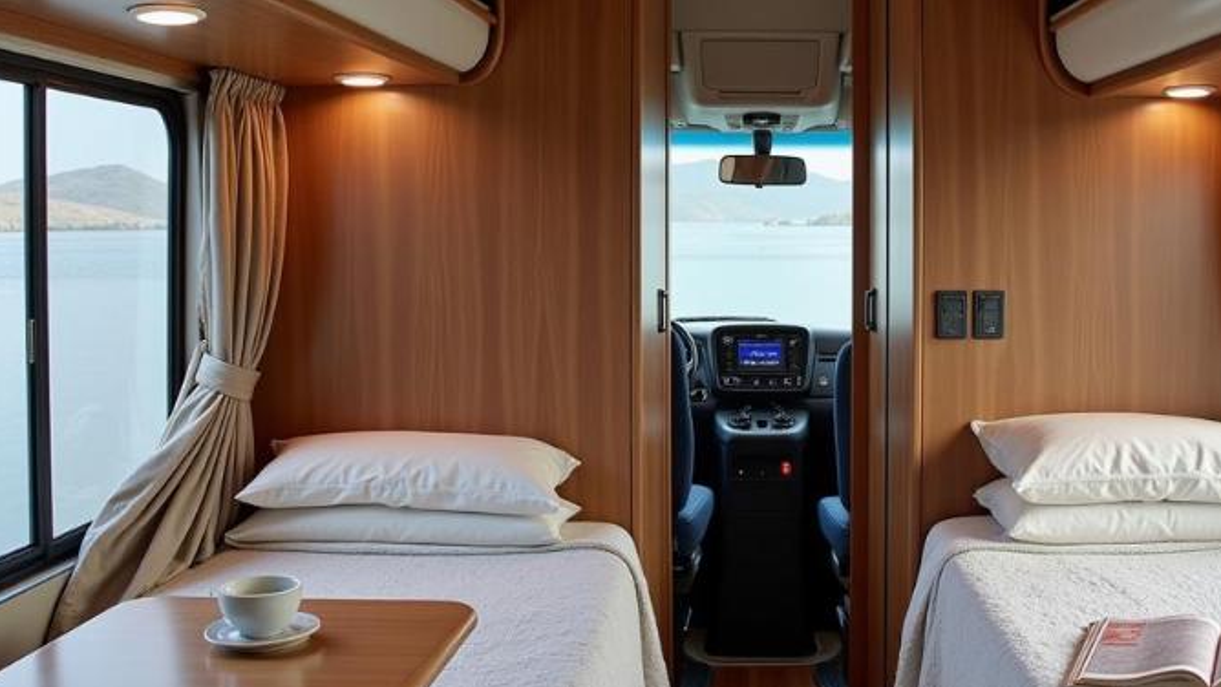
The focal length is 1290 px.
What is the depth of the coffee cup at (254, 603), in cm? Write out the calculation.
Edges: (217, 602), (301, 602)
True size ≈ 11.8 cm
Apparent size = 301 - 217 = 84 px
Depth = focal length · true size / apparent size = 1290 · 11.8 / 84 = 181.2 cm
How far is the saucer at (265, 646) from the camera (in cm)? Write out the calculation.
Edges: (204, 639), (320, 629)
True size ≈ 16.3 cm
Apparent size = √((320 - 204)² + (639 - 629)²) = 116 px
Depth = focal length · true size / apparent size = 1290 · 16.3 / 116 = 181.3 cm
